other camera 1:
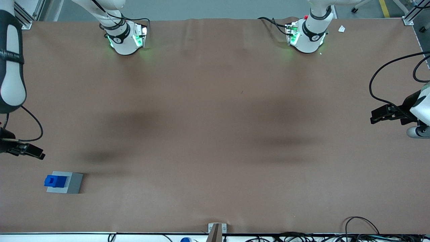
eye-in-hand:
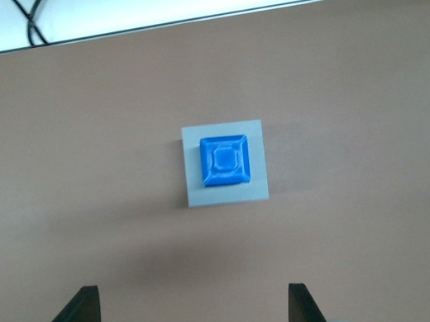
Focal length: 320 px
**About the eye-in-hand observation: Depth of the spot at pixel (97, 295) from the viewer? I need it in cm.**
13.7 centimetres

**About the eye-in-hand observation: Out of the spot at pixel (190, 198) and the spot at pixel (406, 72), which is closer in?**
The spot at pixel (190, 198)

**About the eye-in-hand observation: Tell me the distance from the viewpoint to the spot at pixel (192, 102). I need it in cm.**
43.7 centimetres

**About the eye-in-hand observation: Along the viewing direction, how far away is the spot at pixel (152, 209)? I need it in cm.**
42.3 centimetres

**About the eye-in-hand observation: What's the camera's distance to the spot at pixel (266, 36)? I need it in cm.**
44.5 centimetres

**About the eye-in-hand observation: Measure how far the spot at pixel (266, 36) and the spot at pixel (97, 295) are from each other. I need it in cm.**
40.4 centimetres

